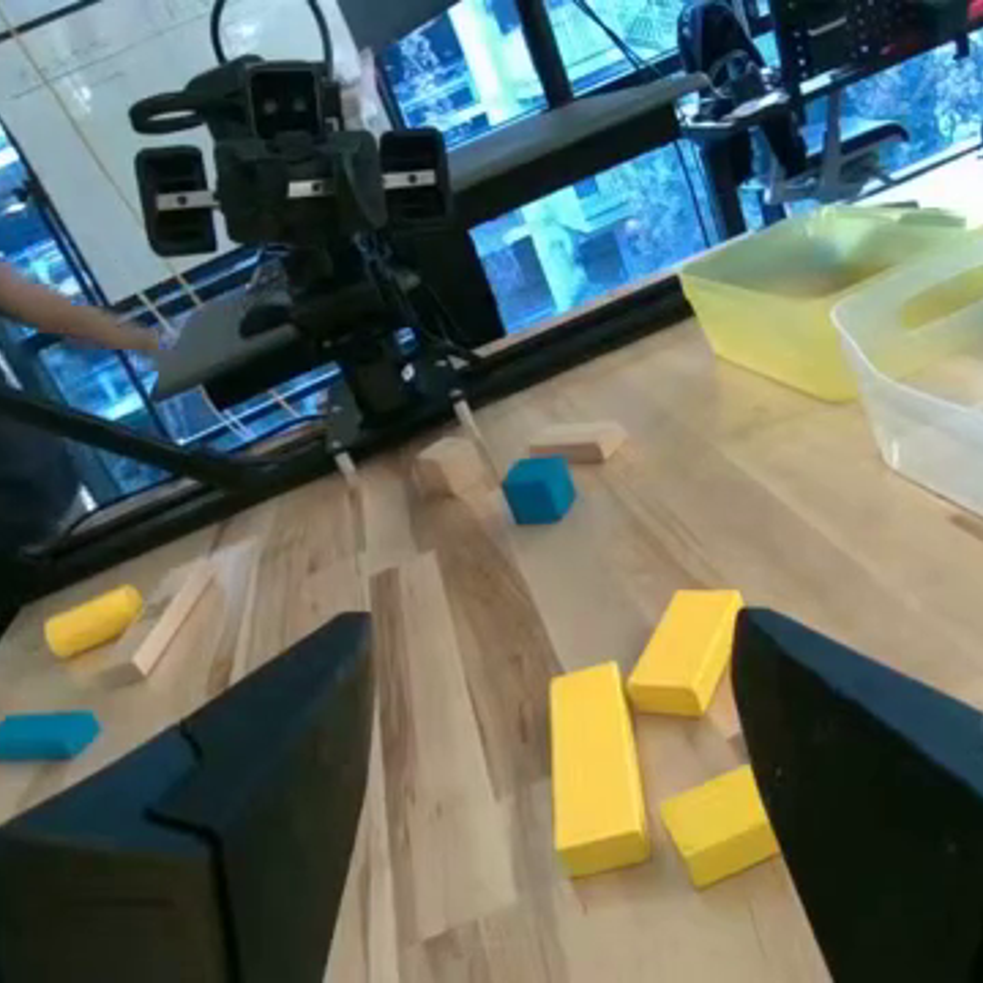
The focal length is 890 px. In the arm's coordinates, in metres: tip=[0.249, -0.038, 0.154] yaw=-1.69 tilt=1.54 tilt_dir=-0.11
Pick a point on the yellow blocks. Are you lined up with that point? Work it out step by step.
Yellow blocks: pixel (599, 771)
Spot straight below the gripper: below the image
Gap right in the image ≈ -0.025 m
Gap up in the image ≈ 0.157 m
Image right, in the arm's axes = (cos(yaw), sin(yaw)) = (cos(-1.69), sin(-1.69)) = (-0.119, -0.993)
Image up, in the arm's axes = (-sin(yaw), cos(yaw)) = (0.993, -0.119)
Move = gap right × image right + gap up × image up = -0.025 × (-0.119, -0.993) + 0.157 × (0.993, -0.119) = (0.159, 0.006) m
Target = tip + move = (0.249, -0.038) + (0.159, 0.006) = (0.408, -0.032) m
Length of the move = √(0.159² + 0.006²) = 0.159 m
Lined up (within 0.02 m)? 0.159 ≥ 0.02, so no
